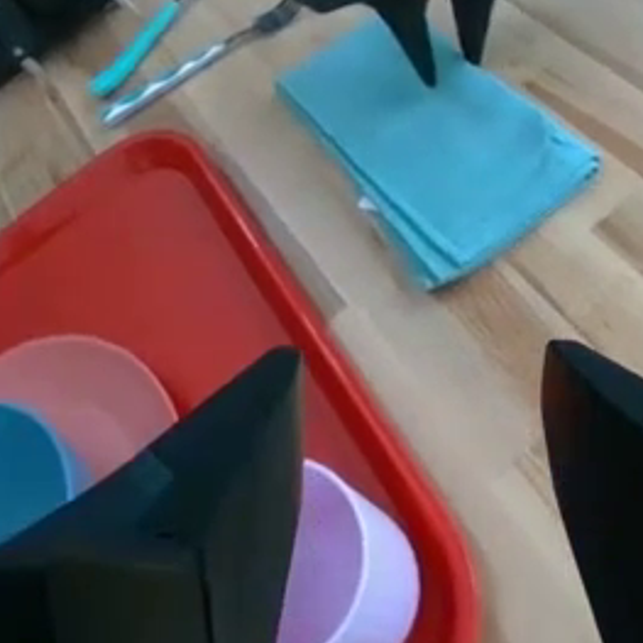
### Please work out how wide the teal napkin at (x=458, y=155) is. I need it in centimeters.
11.6 cm

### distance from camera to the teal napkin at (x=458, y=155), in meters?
0.497 m

